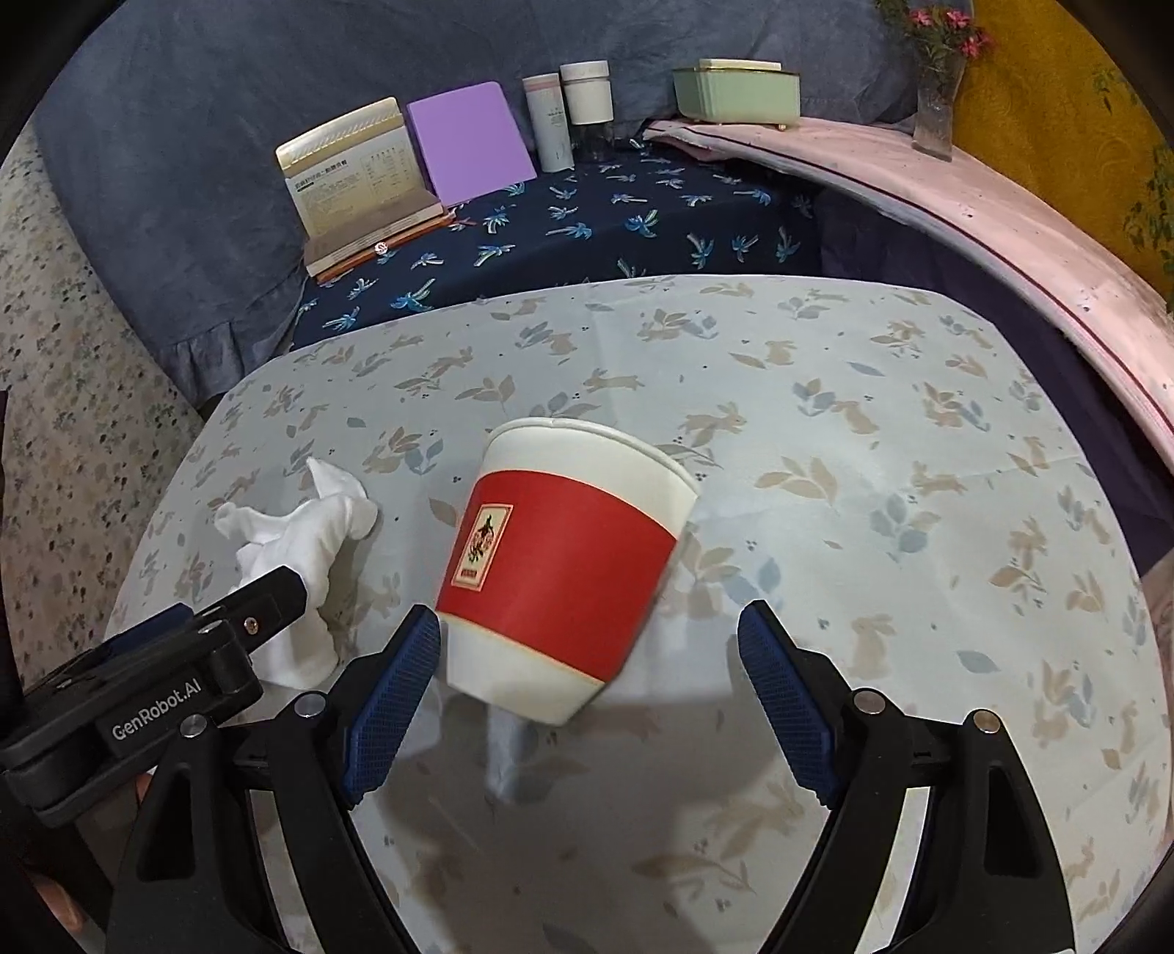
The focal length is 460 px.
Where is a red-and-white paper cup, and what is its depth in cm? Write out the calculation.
Pixel: (562, 573)
Edges: (491, 703), (611, 427)
Span in the image = sqrt((611 - 491)^2 + (703 - 427)^2) = 301 px
Physical span ≈ 8.6 cm
Depth = focal length * physical span / span in the image = 460 * 8.6 / 301 = 13.1 cm
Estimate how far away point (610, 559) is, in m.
0.126
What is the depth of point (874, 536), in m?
0.149
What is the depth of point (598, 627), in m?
0.124
